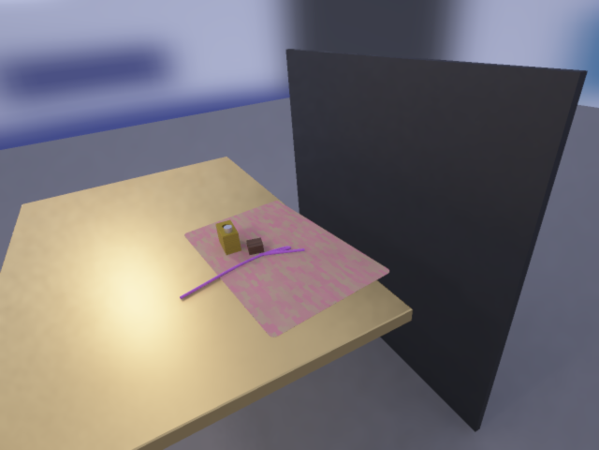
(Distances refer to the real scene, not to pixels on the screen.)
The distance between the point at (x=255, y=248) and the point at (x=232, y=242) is 0.054 meters.
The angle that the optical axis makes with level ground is 30°.
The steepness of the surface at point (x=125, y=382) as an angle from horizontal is 0°.
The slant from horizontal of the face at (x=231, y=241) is 90°.
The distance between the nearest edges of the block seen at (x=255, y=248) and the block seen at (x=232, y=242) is 0.015 meters.
